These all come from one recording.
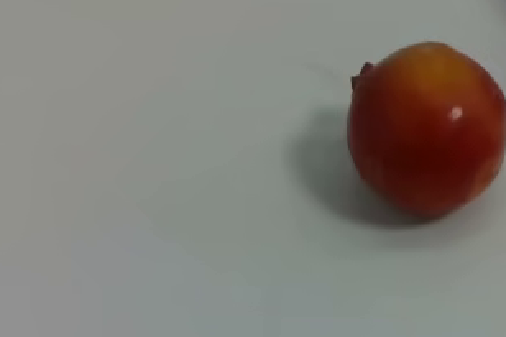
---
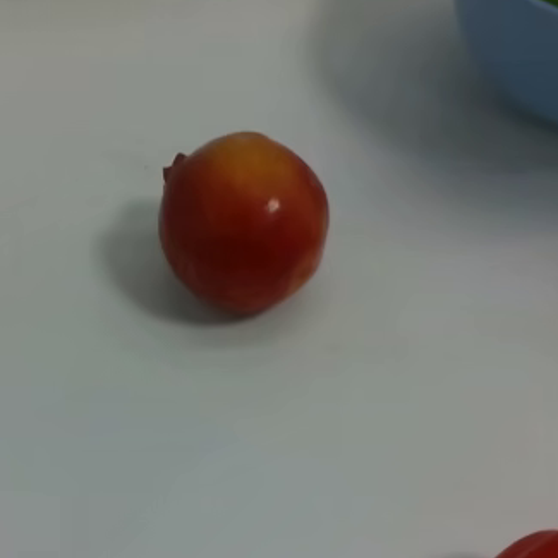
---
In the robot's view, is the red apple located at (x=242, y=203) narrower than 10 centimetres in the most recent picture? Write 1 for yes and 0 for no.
1
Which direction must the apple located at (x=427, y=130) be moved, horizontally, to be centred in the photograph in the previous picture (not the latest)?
Left.
